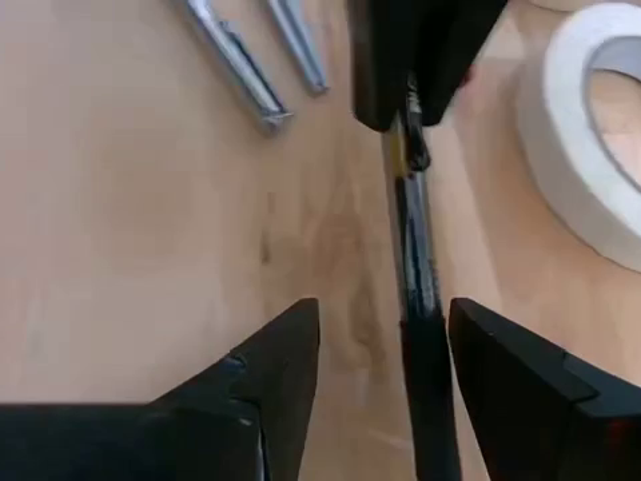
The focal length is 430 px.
distance from camera to pixel (466, 185)?
Looks like 15.1 cm.
Find the depth of pixel (120, 318).
It's about 11.6 cm away.
Judge whether pixel (634, 174) lies more than 30 cm away from the camera. Answer yes or no.
No
What distance separates pixel (573, 92) from pixel (120, 318)?
approx 16.6 cm
which one is more distant pixel (275, 128) or pixel (258, 326)
Pixel (275, 128) is the more distant one.
Tell me how far into the scene pixel (28, 67) sits, measured from the camera.
Somewhere near 13.3 cm.
